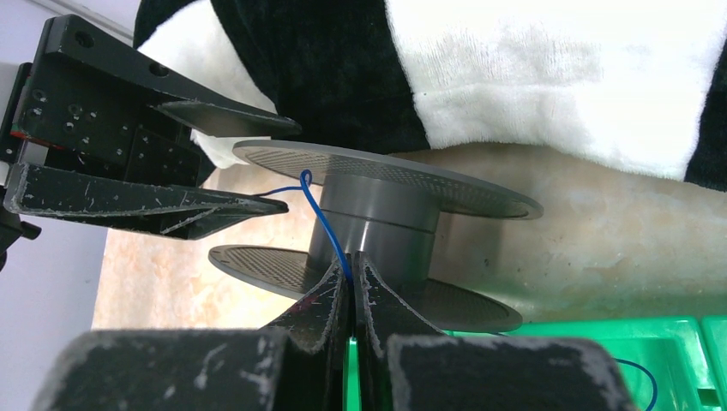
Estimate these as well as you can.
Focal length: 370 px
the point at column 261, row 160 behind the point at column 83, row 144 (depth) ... 44 mm
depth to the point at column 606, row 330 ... 189 mm
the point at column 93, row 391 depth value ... 30 mm
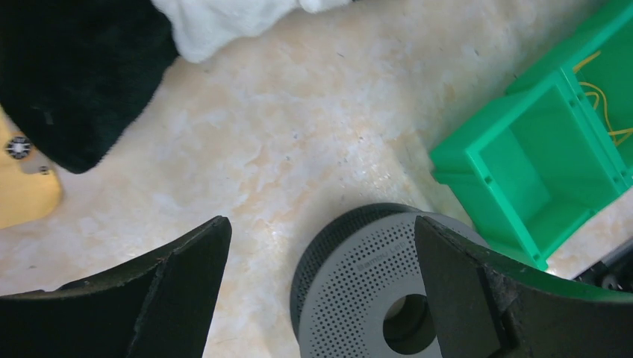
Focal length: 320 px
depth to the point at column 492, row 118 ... 296 mm
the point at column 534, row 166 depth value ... 372 mm
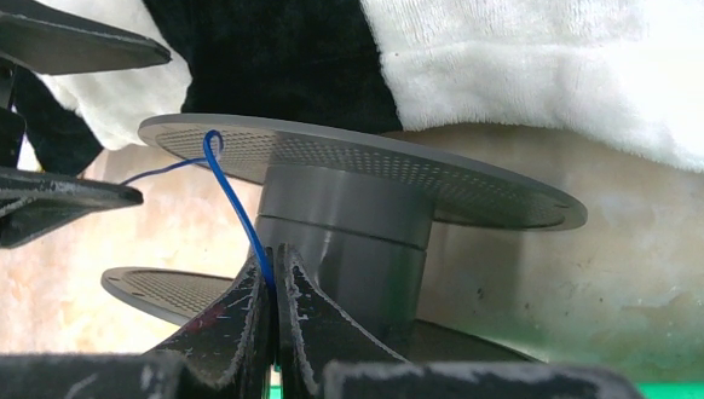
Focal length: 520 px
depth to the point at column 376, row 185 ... 218 mm
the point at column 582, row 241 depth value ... 294 mm
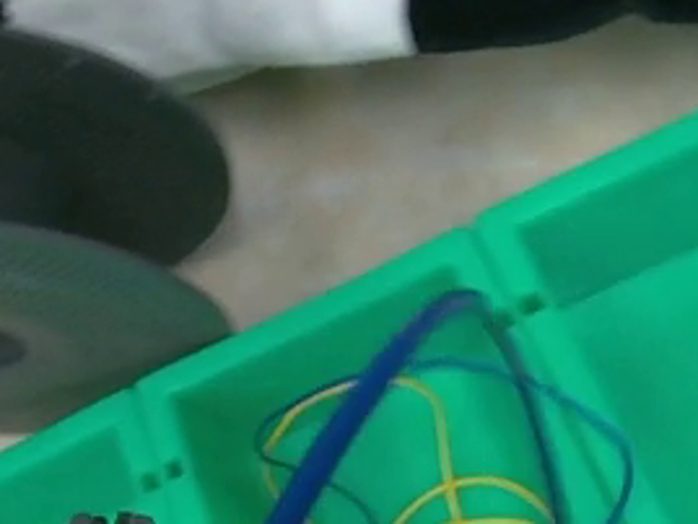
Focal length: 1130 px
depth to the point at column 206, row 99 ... 509 mm
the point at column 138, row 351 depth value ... 378 mm
